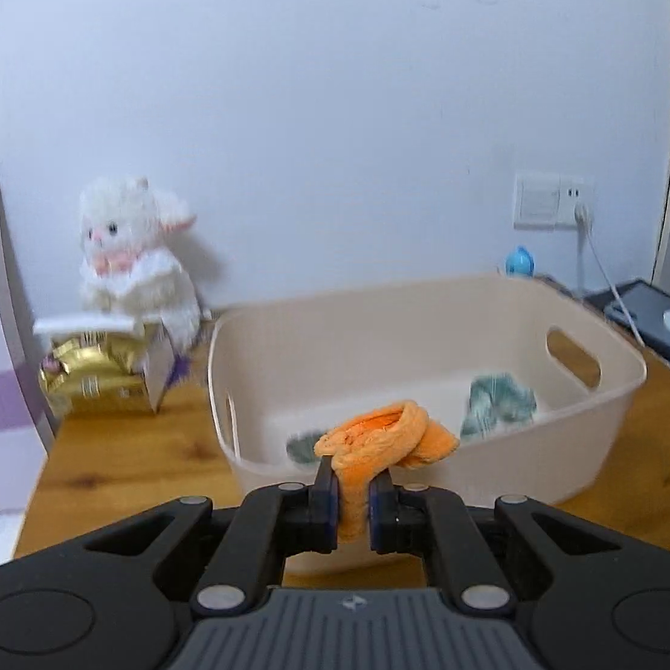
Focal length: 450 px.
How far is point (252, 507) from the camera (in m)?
0.095
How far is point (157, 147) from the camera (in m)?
0.497
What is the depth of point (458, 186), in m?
0.620
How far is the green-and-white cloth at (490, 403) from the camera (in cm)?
38.6
